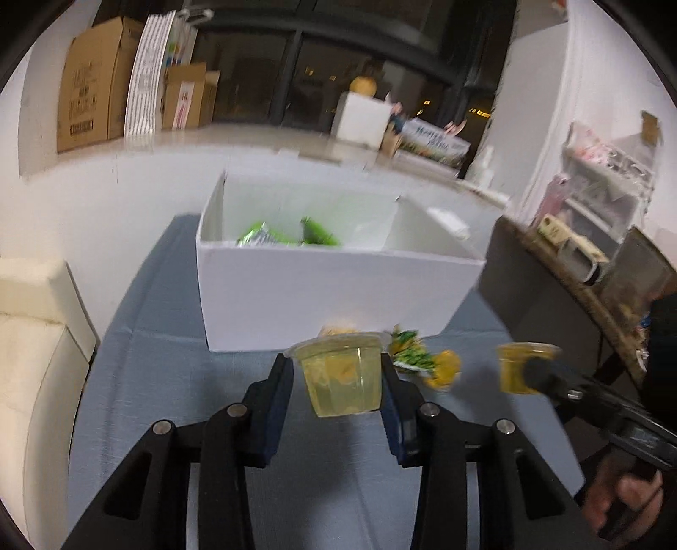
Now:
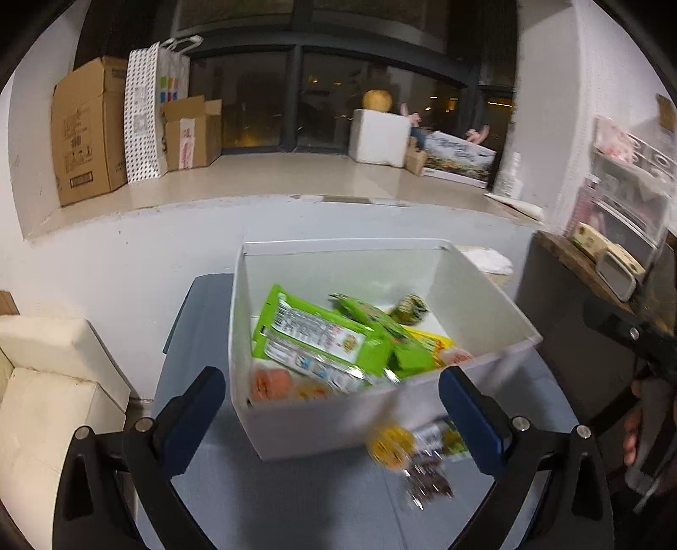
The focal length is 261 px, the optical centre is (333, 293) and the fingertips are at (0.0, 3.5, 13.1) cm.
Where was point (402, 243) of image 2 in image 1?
[364, 189]
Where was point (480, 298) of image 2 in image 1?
[431, 239]
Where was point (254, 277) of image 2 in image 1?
[229, 203]
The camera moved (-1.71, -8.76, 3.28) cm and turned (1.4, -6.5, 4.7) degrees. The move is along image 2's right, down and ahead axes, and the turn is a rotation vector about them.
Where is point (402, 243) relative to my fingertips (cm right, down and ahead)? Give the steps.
Same point in image 1: (364, 189)
Lens distortion: too large to triangulate
Estimated depth ≈ 33.8 cm
Right of the camera ≈ 9.2 cm
Down from the camera ≈ -6.6 cm
Offset = (right, down, depth) - fingertips = (9.2, -6.6, 33.8) - (0.0, 3.5, 13.1) = (9.2, -10.1, 20.7) cm
Is that point where the fingertips would close? no
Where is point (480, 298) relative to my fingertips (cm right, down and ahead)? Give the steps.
Same point in image 1: (431, 239)
Lens distortion: too large to triangulate
Estimated depth ≈ 29.2 cm
Right of the camera ≈ 18.5 cm
Down from the camera ≈ 0.7 cm
Offset = (right, down, depth) - fingertips = (18.5, 0.7, 29.2) - (0.0, 3.5, 13.1) = (18.5, -2.8, 16.1) cm
Is that point where the fingertips would close? no
